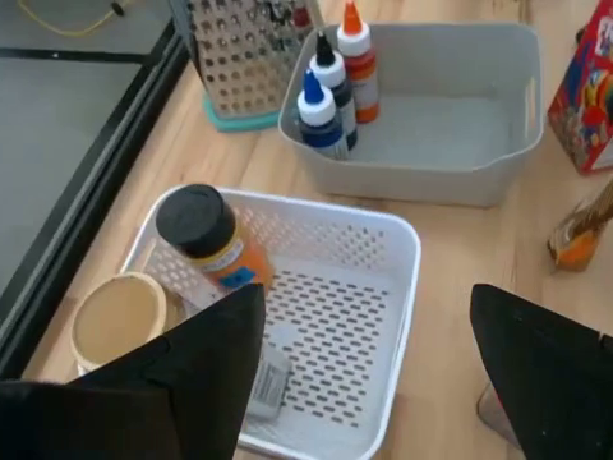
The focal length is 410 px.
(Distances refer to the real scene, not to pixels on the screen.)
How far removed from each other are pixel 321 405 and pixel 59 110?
6.947ft

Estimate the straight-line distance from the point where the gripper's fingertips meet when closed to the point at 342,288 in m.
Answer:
0.228

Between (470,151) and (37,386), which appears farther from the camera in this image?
(470,151)

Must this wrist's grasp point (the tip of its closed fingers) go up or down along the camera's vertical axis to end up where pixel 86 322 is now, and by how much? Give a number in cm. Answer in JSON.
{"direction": "down", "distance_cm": 3.2}

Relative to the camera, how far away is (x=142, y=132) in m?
0.466

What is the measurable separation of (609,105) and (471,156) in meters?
0.111

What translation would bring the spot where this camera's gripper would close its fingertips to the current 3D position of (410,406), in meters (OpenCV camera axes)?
(0.056, 0.104, 0.176)

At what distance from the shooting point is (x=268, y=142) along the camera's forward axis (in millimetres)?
432

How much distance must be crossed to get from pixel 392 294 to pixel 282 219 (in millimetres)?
105

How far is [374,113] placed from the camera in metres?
0.405

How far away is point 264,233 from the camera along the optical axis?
0.330 m

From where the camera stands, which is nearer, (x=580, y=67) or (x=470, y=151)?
(x=580, y=67)

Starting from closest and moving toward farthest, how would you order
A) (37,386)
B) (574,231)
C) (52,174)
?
(37,386), (574,231), (52,174)

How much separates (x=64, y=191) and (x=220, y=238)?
5.606 feet

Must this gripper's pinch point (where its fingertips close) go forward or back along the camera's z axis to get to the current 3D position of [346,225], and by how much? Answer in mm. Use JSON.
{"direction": "forward", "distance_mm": 180}

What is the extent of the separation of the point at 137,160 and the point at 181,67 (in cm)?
13.8

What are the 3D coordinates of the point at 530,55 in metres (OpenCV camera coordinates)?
(0.183, -0.142, 0.325)

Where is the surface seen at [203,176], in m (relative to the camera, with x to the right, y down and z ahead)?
(-0.104, -0.054, 0.428)

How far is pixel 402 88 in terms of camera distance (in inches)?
16.19

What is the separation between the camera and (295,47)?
1.264 feet

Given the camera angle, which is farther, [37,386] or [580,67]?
[580,67]

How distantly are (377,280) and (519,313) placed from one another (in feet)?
0.829

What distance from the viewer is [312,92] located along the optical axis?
30.2 cm

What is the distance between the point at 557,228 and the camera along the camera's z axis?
30.8 centimetres

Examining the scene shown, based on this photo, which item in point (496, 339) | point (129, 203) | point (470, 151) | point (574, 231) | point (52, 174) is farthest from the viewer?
point (52, 174)

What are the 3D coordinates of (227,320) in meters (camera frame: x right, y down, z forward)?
(-0.016, 0.018, 0.083)

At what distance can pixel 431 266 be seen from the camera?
0.331 m
